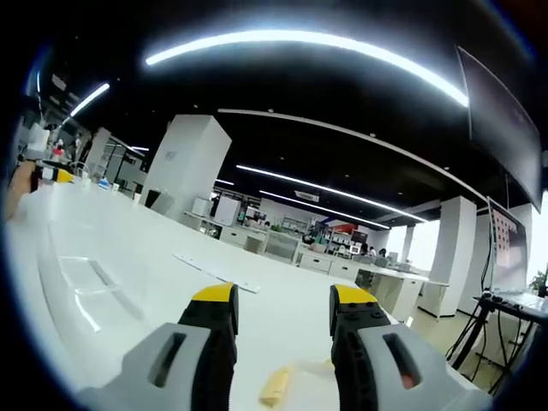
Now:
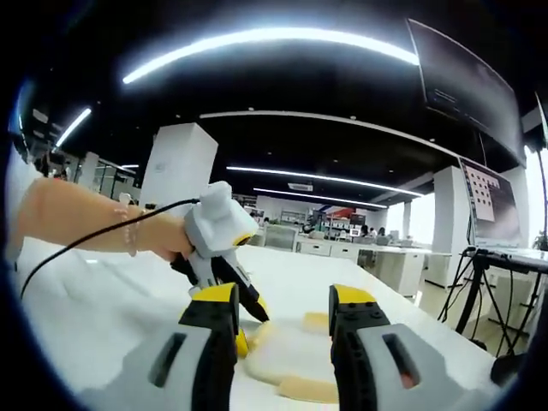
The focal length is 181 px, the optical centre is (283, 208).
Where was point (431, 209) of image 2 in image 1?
[433, 236]
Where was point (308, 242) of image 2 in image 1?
[309, 255]
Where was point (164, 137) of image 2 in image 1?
[179, 125]
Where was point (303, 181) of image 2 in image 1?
[310, 190]
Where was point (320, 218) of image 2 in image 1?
[322, 230]
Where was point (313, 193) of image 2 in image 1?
[318, 203]
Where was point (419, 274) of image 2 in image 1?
[414, 300]
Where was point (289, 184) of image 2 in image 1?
[296, 192]
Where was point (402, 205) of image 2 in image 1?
[404, 228]
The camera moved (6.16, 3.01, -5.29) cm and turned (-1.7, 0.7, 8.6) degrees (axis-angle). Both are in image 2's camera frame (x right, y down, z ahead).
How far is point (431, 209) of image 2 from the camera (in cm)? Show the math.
Match in image 1: (433, 236)
Lens distortion: too large to triangulate
Depth by eye ≈ 391.2 cm
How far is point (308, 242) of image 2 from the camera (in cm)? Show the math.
Match in image 1: (309, 255)
Lens distortion: small
With the camera's turn undone = (309, 255) rotated by (1.7, -0.7, -8.6) degrees = (313, 245)
Shift in x = 313 − 308 = 5 px, too small to triangulate
Depth by eye ≈ 244.7 cm
